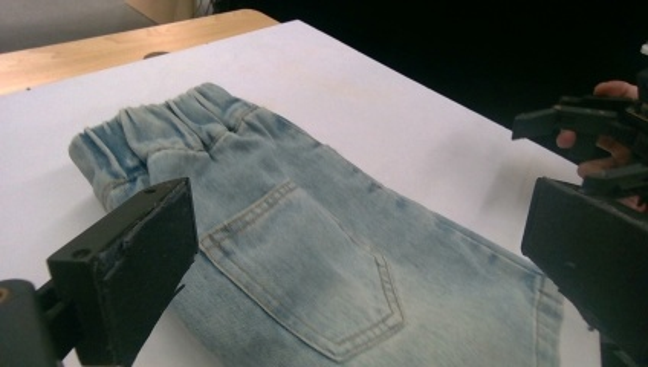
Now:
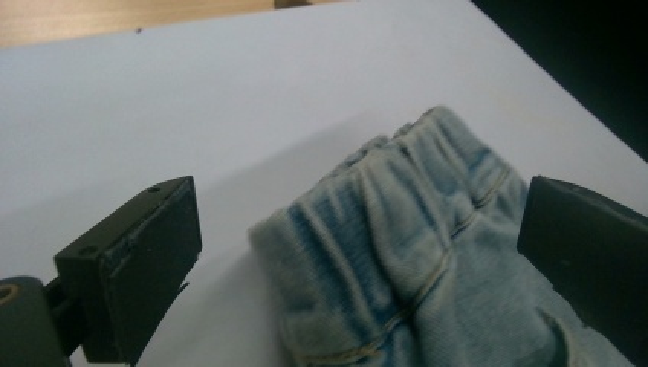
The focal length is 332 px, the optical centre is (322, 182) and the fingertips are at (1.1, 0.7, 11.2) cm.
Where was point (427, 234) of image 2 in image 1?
[172, 138]
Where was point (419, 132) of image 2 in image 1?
[182, 96]
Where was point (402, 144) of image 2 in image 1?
[168, 103]
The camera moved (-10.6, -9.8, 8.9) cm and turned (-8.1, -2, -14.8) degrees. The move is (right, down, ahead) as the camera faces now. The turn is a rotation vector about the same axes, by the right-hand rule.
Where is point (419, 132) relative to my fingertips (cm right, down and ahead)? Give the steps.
Same point in image 1: (182, 96)
Lens distortion: small
Without the rotation = (182, 96) rotated by (8.1, 2, 14.8) degrees = (222, 12)
Parallax in x = 222 − 419 = -197 px
Pixels from centre = 222 − 322 = -100 px
Depth = (focal length × move right − pixels from centre × move ahead) / parallax = (332 × (-10.6) − (-100) × 8.9) / (-197) = (-3519.2 − (-890)) / (-197) = -2629.2 / (-197) = 13.3 cm
Right of the camera = (x − centre x) × depth / focal length = (419 − 322) × 13.3 / 332 = 3.9 cm
Down from the camera = (y − centre y) × depth / focal length = (132 − 182) × 13.3 / 332 = -2.0 cm
Offset = (right, down, depth) − fingertips = (3.9, -2.0, 13.3) − (1.1, 0.7, 11.2) = (2.8, -2.7, 2.1) cm
Is that point where the fingertips would close? no
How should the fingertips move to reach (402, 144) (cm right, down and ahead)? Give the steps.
Same point in image 1: (168, 103)
Lens distortion: small
Without the rotation = (168, 103) rotated by (8.1, 2, 14.8) degrees = (206, 16)
Parallax in x = 206 − 402 = -196 px
Pixels from centre = 206 − 322 = -116 px
Depth = (focal length × move right − pixels from centre × move ahead) / parallax = (332 × (-10.6) − (-116) × 8.9) / (-196) = (-3519.2 − (-1032.4)) / (-196) = -2486.8 / (-196) = 12.7 cm
Right of the camera = (x − centre x) × depth / focal length = (402 − 322) × 12.7 / 332 = 3.1 cm
Down from the camera = (y − centre y) × depth / focal length = (144 − 182) × 12.7 / 332 = -1.5 cm
Offset = (right, down, depth) − fingertips = (3.1, -1.5, 12.7) − (1.1, 0.7, 11.2) = (2.0, -2.2, 1.5) cm
Is that point where the fingertips would close? no
